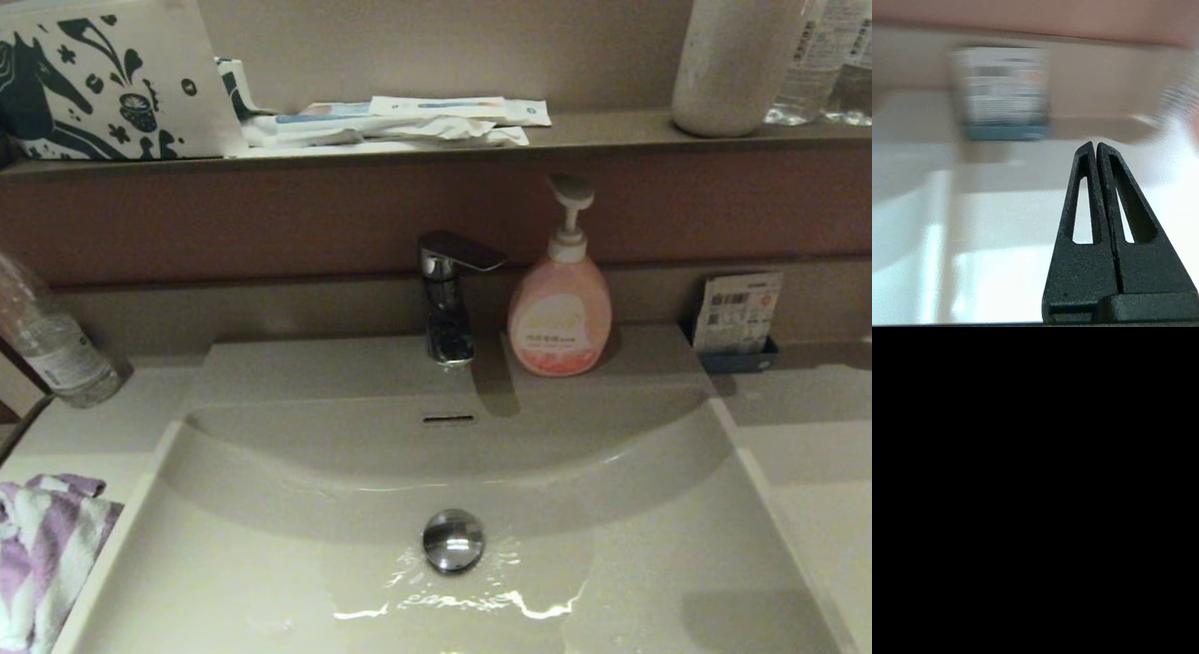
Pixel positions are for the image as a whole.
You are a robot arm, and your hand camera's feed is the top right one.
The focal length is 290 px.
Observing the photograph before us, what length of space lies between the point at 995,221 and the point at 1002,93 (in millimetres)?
163

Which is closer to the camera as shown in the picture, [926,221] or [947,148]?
[926,221]

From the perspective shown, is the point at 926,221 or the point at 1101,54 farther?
the point at 1101,54

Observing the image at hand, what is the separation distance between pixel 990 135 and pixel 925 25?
0.500 ft

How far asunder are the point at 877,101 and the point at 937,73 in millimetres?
79

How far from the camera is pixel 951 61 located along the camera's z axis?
0.37m

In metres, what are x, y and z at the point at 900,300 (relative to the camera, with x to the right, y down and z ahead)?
(-0.146, 0.150, 0.341)

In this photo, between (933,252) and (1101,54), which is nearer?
(933,252)

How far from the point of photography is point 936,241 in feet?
1.00

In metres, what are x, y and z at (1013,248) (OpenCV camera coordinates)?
(-0.026, 0.103, 0.364)

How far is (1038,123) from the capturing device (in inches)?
16.42

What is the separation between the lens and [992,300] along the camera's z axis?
333 mm

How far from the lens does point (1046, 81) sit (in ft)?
1.30

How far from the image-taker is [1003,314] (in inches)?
12.84

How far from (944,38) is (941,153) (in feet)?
0.42

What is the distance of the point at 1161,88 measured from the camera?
1.345 feet

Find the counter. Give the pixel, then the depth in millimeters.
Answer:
(1184, 214), 396 millimeters

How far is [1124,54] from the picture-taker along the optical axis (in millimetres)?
364
